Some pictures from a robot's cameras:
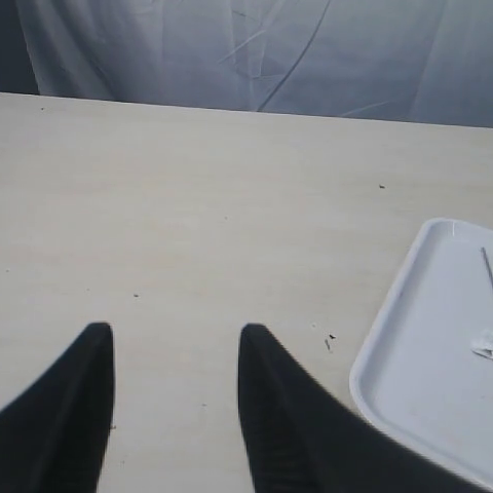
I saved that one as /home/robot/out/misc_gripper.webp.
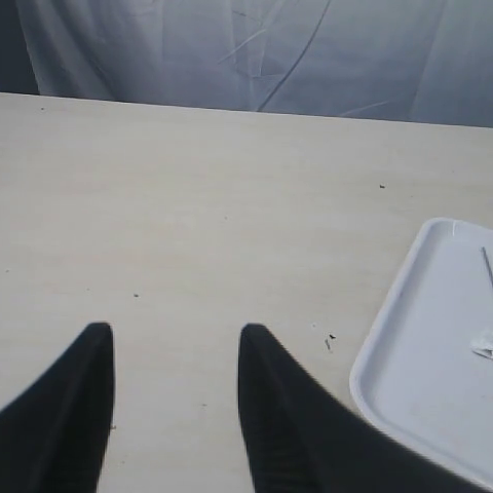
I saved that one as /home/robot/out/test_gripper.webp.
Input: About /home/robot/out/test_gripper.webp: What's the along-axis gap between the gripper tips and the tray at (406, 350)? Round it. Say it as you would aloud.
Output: seventeen centimetres
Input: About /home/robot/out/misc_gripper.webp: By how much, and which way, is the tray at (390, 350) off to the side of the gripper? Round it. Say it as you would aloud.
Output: right by thirteen centimetres
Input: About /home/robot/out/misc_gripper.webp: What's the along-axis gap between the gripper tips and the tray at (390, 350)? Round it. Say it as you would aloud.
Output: seventeen centimetres
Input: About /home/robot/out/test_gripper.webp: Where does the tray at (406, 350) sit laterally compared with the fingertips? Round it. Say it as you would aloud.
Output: right by fifteen centimetres
